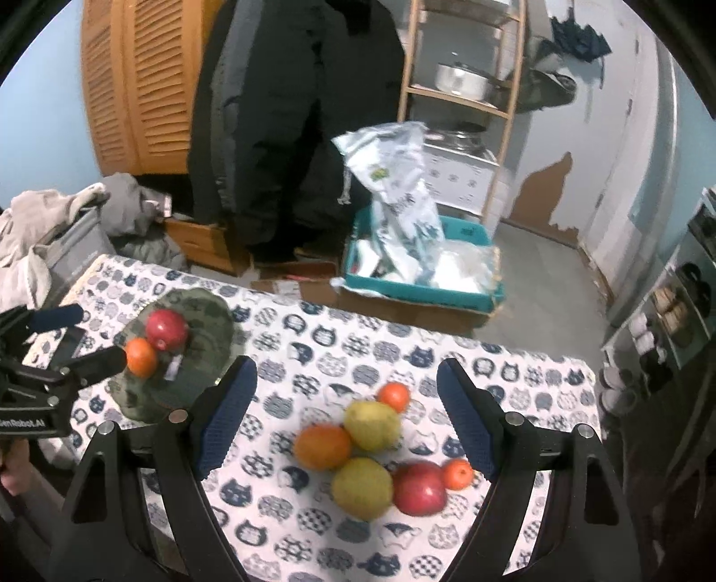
**Question:** From this vantage point, how far off is the dark green plate at (210, 323)?
[a] 17.0 in
[b] 11.9 in
**Answer:** [a] 17.0 in

**Question:** What is the Euclidean distance between the red apple at (166, 329) and the orange at (141, 356)?
[a] 9.5 in
[b] 4.9 in
[c] 2.5 in
**Answer:** [c] 2.5 in

**Question:** How far back from the orange at (141, 356) is the surface at (177, 102) along the optical axis?
[a] 8.6 in
[b] 14.3 in
**Answer:** [a] 8.6 in

**Question:** The dark green plate at (210, 323) is how far from the surface at (363, 216)?
[a] 17.3 in
[b] 8.4 in
**Answer:** [a] 17.3 in

